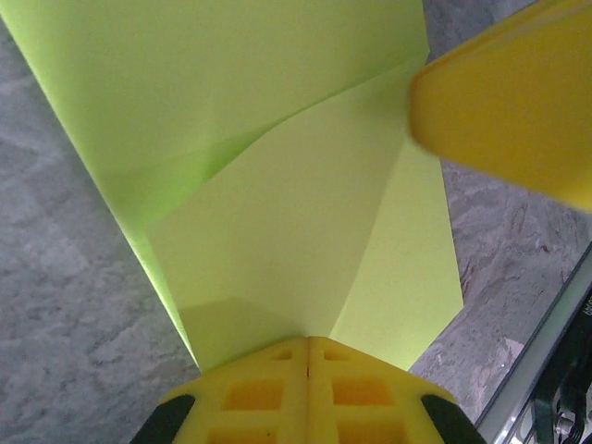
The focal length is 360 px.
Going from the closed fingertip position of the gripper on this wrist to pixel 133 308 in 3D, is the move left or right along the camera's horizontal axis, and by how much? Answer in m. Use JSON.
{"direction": "left", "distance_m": 0.032}

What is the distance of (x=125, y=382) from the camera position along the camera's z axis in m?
0.07

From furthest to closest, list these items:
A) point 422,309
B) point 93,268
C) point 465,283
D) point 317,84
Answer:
point 465,283 > point 422,309 > point 317,84 > point 93,268

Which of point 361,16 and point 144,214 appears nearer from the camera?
point 144,214

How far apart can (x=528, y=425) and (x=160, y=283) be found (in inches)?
10.24

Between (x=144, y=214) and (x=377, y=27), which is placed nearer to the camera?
(x=144, y=214)

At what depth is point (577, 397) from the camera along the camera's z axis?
247 mm

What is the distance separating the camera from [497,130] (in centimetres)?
6.4

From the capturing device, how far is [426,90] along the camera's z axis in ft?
0.23

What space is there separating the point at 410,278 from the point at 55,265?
95 mm

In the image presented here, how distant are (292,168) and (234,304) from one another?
3.2cm

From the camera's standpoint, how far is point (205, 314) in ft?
0.24

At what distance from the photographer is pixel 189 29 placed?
0.06m

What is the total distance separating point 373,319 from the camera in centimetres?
10.8

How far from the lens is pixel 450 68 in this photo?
6.7cm

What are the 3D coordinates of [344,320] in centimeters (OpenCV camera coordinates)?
(1.2, 2.7, 10.0)

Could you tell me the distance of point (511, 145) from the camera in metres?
0.06

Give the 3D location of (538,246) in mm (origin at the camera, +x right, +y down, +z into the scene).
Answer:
(125, 13, 188)

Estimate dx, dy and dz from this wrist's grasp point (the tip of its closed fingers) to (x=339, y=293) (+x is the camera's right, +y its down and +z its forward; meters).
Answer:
(0.009, -0.016, 0.004)

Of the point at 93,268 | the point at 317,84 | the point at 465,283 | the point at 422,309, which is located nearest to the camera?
the point at 93,268

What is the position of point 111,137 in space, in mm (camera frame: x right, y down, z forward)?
(-31, -14, 59)

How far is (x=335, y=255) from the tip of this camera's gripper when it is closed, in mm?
28

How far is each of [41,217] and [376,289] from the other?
0.08m

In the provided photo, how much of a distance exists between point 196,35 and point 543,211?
0.621 feet

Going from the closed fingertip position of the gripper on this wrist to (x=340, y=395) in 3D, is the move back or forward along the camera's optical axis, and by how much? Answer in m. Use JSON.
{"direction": "back", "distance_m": 0.021}

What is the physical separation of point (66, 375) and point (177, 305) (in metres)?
0.02
